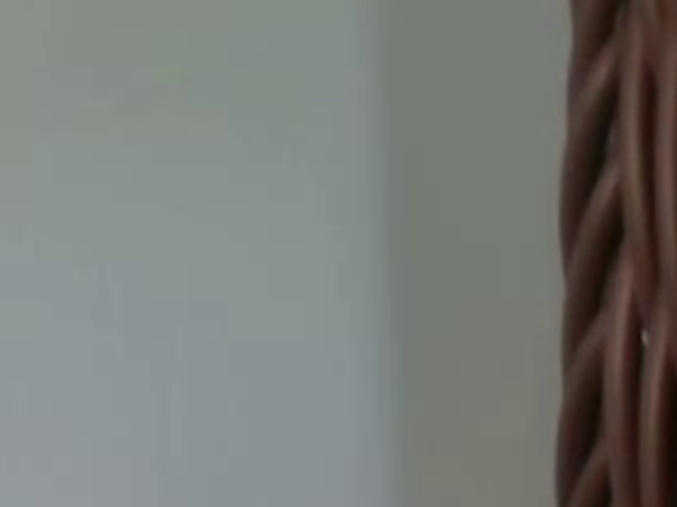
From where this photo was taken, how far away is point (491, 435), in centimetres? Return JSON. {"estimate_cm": 30.9}
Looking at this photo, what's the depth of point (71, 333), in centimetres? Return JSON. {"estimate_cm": 25.5}
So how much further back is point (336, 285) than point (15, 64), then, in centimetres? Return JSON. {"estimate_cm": 4.1}
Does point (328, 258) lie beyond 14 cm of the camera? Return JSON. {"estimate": true}
